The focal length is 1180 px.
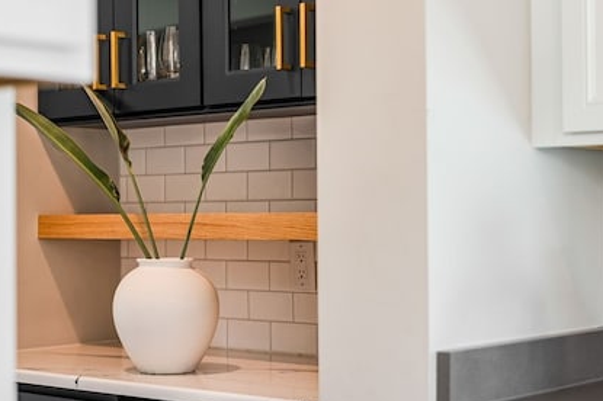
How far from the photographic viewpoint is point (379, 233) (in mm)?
2342

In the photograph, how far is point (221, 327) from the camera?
11.1ft

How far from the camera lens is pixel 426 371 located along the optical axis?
7.48ft

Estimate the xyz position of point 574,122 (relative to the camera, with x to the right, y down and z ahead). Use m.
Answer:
(0.57, -0.16, 2.53)

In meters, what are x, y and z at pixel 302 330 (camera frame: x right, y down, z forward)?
(0.00, 0.35, 3.20)

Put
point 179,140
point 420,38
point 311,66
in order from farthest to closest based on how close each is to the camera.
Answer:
point 179,140, point 311,66, point 420,38

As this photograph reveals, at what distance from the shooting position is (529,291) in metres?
2.60

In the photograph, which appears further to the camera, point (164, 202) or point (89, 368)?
point (164, 202)

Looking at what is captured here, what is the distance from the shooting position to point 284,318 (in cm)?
324

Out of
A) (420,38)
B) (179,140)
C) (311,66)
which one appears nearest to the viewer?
(420,38)

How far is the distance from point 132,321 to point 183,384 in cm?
23

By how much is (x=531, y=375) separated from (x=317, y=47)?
832 millimetres

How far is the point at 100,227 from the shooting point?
10.7 ft

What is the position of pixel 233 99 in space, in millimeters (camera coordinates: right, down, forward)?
(-169, -250, 2918)

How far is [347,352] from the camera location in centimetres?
239

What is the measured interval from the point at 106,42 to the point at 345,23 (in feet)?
3.22

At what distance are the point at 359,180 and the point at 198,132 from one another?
1144mm

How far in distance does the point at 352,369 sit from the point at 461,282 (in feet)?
0.91

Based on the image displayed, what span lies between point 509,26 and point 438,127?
14.9 inches

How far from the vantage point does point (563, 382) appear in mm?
2655

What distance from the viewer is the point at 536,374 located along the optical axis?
8.42 feet

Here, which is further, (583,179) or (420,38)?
(583,179)
